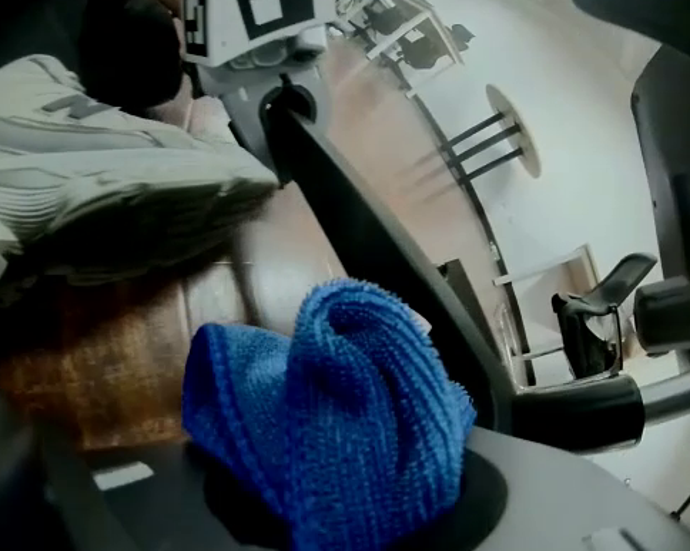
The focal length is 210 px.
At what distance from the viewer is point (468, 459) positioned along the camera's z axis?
0.048 m

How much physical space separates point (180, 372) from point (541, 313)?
9.164 feet

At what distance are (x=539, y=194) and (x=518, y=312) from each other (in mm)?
1309

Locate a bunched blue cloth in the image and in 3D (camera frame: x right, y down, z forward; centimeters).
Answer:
(334, 413), at (-0.4, 4.1, 5.6)

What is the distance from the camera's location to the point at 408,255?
13.7 cm

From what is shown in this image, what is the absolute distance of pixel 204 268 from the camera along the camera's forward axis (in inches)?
6.95

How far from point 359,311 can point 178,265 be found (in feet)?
0.574

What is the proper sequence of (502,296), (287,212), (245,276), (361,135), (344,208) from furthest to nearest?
1. (502,296)
2. (361,135)
3. (287,212)
4. (245,276)
5. (344,208)

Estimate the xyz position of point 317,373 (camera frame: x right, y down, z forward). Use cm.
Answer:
(-0.9, 2.9, 6.0)

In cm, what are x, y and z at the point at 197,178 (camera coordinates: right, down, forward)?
(-6.9, -4.7, 8.8)

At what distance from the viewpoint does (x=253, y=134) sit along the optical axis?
6.57 inches

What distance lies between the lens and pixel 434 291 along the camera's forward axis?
0.130 metres

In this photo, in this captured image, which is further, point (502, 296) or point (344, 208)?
point (502, 296)

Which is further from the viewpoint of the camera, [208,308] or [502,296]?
[502,296]

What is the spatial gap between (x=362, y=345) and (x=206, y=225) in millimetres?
120

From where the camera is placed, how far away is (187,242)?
4.81 inches

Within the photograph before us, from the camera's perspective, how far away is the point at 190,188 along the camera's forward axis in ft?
0.281

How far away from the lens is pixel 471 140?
1952 millimetres
